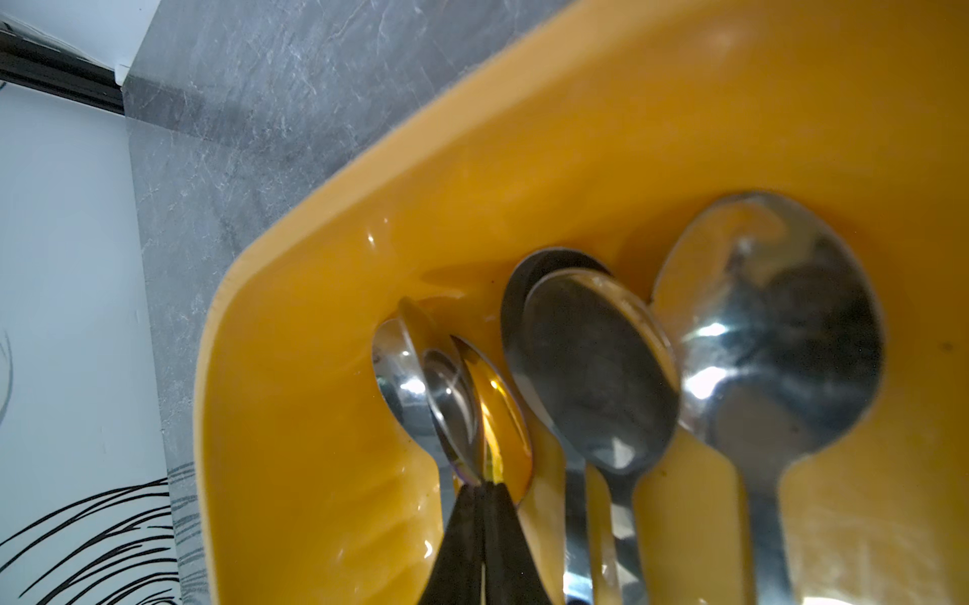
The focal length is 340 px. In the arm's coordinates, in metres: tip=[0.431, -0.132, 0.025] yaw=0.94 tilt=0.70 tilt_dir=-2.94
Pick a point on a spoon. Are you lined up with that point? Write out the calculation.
Spoon: pixel (765, 309)
Spot straight below the gripper: (481, 496)
Gap right in the picture ≈ 0.061 m
Gap up in the picture ≈ 0.051 m
Picture right, in the arm's axes = (cos(yaw), sin(yaw)) = (cos(0.94), sin(0.94)) = (0.590, 0.808)
Picture up, in the arm's axes = (-sin(yaw), cos(yaw)) = (-0.808, 0.590)
Move = gap right × picture right + gap up × picture up = 0.061 × (0.590, 0.808) + 0.051 × (-0.808, 0.590) = (-0.005, 0.079) m
New position = tip + move = (0.431, -0.132) + (-0.005, 0.079) = (0.426, -0.053) m
Distance to move = √((-0.005)² + 0.079²) = 0.079 m
Lined up (within 0.02 m)? 0.079 ≥ 0.02, so no
